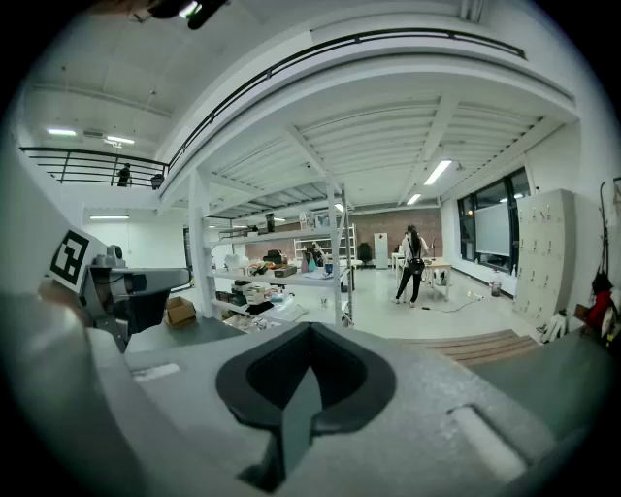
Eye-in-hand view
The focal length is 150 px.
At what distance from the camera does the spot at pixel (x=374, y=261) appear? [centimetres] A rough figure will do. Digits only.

569

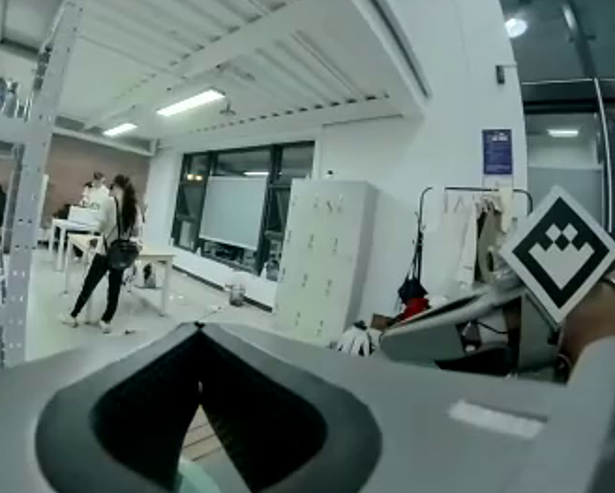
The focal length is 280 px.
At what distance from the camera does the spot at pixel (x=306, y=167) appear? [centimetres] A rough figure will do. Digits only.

421

